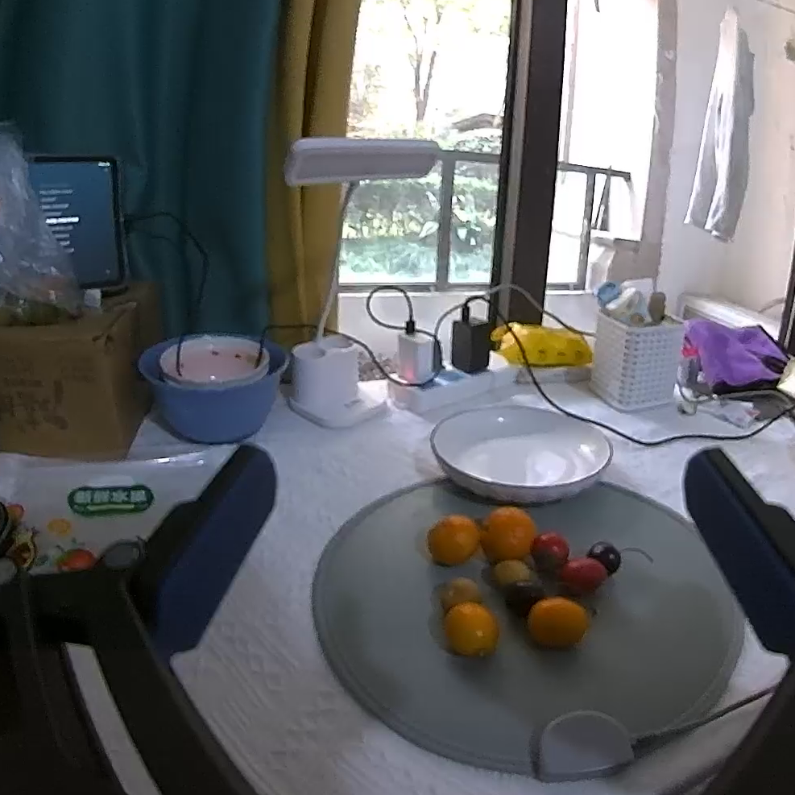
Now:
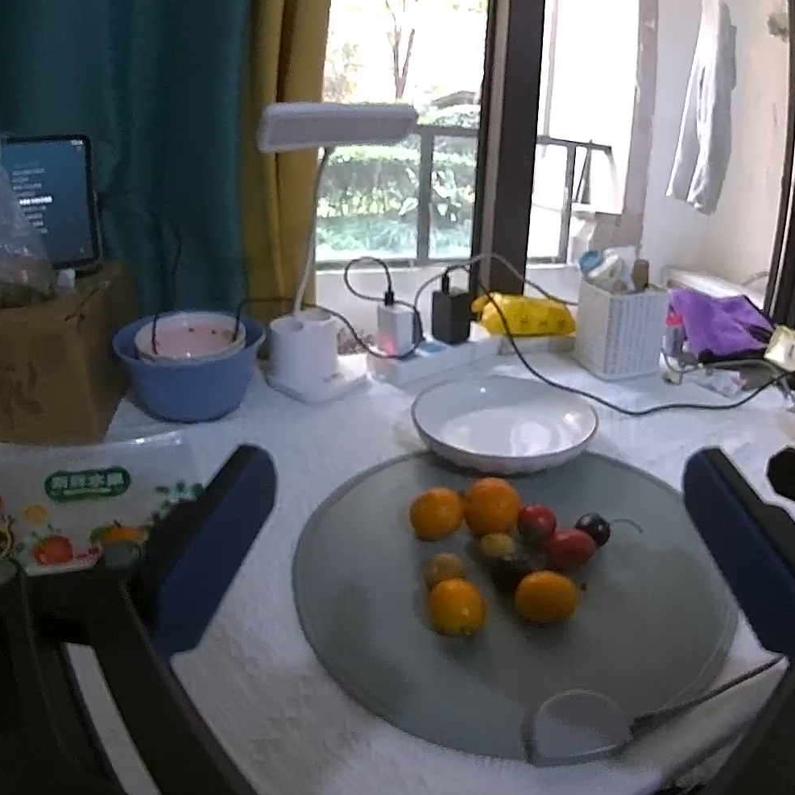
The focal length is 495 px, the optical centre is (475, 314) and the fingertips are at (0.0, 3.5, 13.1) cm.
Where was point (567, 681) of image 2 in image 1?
[575, 702]
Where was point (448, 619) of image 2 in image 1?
[463, 641]
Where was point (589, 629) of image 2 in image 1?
[598, 653]
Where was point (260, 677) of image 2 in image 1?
[281, 692]
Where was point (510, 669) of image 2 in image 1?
[520, 690]
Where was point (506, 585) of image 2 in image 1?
[519, 609]
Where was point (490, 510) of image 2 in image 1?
[506, 538]
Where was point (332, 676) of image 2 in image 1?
[350, 693]
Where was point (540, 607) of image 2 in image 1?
[551, 632]
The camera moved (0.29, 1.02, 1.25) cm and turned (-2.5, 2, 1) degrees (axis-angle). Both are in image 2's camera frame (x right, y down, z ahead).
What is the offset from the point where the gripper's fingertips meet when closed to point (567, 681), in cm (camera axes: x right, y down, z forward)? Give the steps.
Same point in image 1: (575, 702)
Lens distortion: too large to triangulate
Depth by eye ≈ 21.5 cm
Right of the camera ≈ 5.1 cm
Down from the camera ≈ 20.4 cm
From the fingertips = (right, down, depth) − fingertips = (5.1, 20.4, 21.5) − (0.0, 3.5, 13.1) = (5.1, 16.9, 8.4) cm
Between the fingers? no
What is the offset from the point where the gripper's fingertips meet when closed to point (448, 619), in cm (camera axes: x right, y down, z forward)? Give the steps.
Same point in image 1: (463, 641)
Lens distortion: too large to triangulate
Depth by eye ≈ 23.8 cm
Right of the camera ≈ -1.5 cm
Down from the camera ≈ 17.0 cm
From the fingertips = (right, down, depth) − fingertips = (-1.5, 17.0, 23.8) − (0.0, 3.5, 13.1) = (-1.5, 13.5, 10.7) cm
Between the fingers? no
